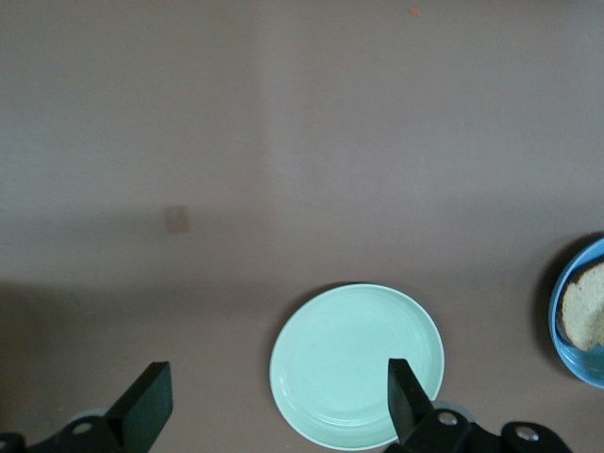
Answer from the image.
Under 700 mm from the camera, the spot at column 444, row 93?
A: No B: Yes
B
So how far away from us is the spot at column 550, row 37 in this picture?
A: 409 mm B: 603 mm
A
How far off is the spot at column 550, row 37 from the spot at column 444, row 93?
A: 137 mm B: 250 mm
A
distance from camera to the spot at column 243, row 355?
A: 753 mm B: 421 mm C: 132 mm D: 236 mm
B
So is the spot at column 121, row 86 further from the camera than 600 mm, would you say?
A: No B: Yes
A
